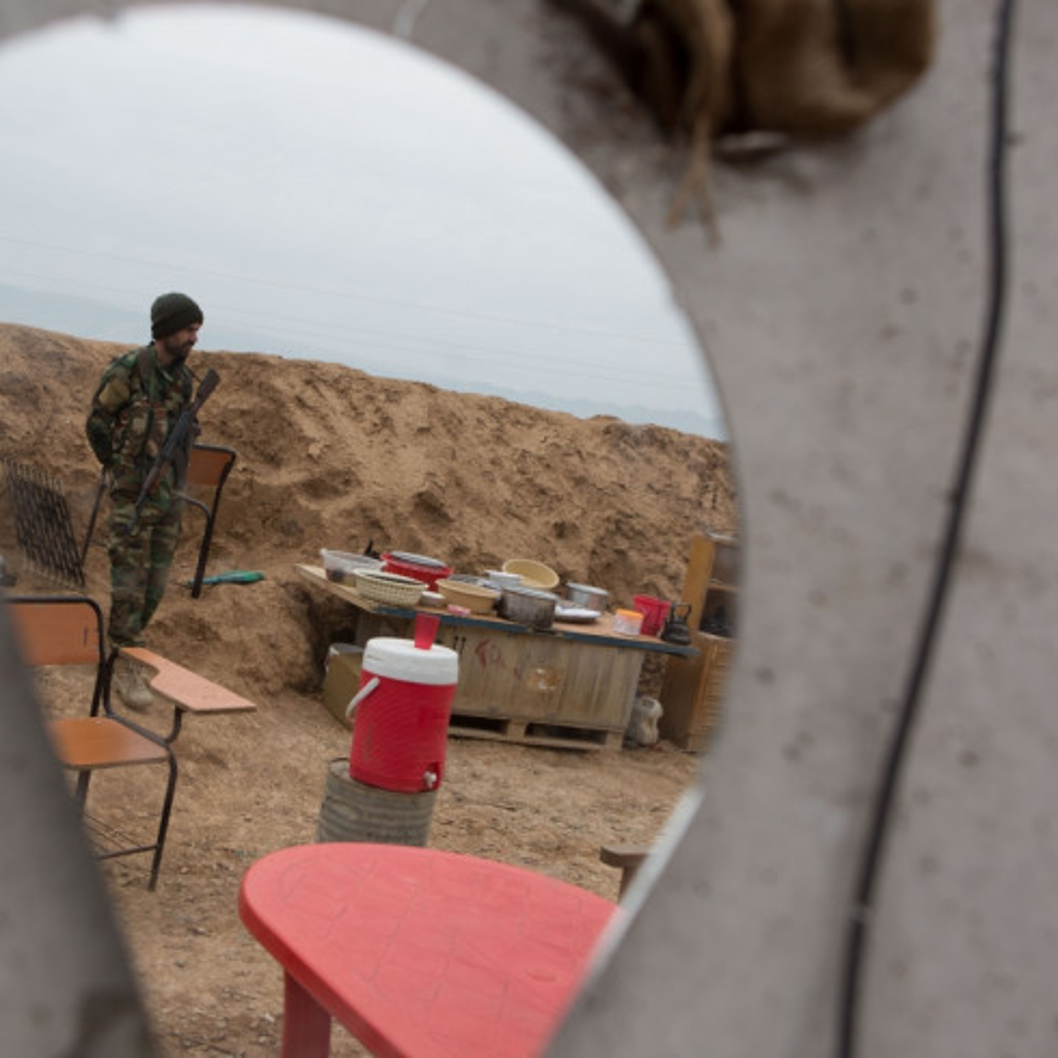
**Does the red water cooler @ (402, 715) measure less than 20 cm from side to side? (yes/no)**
No.

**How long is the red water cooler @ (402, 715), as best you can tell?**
About 46.7 cm.

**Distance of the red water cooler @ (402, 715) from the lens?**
About 486.8 cm.

